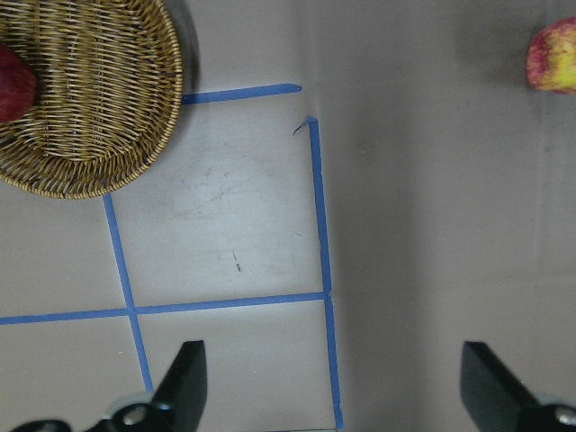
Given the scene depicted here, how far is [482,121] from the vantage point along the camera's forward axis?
440 millimetres

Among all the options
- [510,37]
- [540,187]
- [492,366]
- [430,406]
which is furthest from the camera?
[430,406]

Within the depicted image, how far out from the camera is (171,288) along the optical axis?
504 mm

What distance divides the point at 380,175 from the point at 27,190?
369 mm

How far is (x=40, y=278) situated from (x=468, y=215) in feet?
1.668

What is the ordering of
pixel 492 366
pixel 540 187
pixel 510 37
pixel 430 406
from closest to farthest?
1. pixel 492 366
2. pixel 510 37
3. pixel 540 187
4. pixel 430 406

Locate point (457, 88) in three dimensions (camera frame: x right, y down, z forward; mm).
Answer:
(167, -130, 431)

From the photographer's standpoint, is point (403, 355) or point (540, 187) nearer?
point (540, 187)

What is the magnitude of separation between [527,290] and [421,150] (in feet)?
0.704

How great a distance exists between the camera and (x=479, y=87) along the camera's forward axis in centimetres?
43.1

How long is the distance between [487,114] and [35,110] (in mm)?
474

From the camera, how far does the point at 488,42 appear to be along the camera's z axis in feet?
1.372

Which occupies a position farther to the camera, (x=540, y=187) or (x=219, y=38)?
(x=540, y=187)

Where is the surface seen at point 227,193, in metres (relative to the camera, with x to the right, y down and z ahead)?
(-0.076, -0.025, 0.469)

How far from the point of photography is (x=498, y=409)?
10.9cm

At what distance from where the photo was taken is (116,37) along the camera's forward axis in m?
0.422

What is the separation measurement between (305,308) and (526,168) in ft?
0.962

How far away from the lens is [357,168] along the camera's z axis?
45.8cm

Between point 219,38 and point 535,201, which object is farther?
point 535,201

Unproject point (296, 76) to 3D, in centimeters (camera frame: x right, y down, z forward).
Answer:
(0.1, -14.3, 43.2)

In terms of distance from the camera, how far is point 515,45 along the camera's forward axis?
1.372ft

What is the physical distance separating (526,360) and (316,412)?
27.4 centimetres

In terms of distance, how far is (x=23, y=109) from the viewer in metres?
0.414
